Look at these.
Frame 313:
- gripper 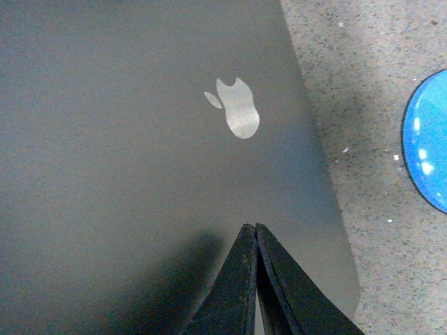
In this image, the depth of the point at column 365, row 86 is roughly 239 mm.
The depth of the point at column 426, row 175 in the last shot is 236 mm.
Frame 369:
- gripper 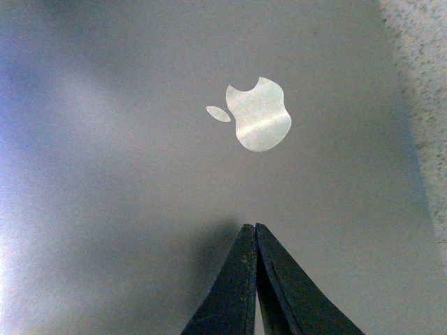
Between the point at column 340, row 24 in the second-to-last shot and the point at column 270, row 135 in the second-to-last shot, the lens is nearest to the point at column 270, row 135 in the second-to-last shot.
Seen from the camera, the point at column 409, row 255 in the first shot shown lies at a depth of 240 mm.
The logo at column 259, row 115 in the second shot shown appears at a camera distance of 120 mm.
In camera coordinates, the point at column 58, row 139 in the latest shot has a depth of 87 mm.
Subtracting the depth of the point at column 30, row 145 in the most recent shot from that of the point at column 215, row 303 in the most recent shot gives -21 mm.
